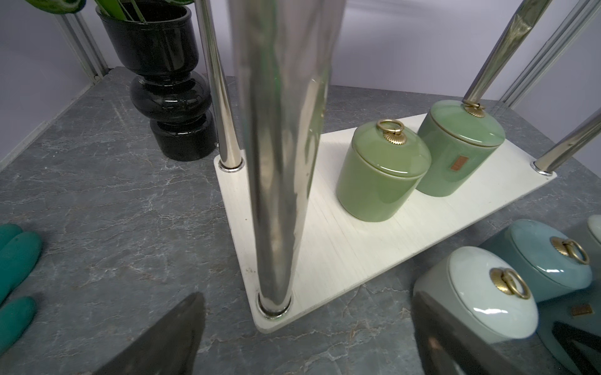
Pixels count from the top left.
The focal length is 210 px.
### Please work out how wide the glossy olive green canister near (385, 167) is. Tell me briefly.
Best guess: 6.8 cm.

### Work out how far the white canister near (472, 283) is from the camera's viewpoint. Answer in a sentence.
The depth is 18.2 cm.

